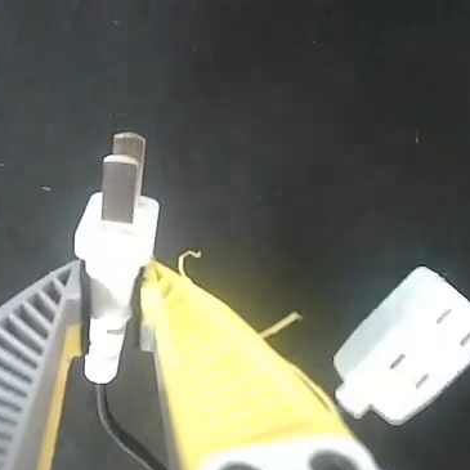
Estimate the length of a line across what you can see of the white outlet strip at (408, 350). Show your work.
Real span ~ 5.6 cm
Edge pixels: (348, 411), (463, 296)
Apparent span = sqrt((463 - 348)**2 + (411 - 296)**2) = 163 px
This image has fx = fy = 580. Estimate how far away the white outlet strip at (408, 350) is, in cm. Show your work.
Distance = focal length * real span / apparent span = 580 * 5.6 / 163 = 19.9 cm
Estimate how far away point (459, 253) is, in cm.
20.7
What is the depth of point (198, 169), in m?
0.206
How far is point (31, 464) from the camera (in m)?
0.086
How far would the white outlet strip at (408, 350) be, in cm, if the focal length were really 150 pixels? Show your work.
Distance = focal length * real span / apparent span = 150 * 5.6 / 163 = 5.2 cm
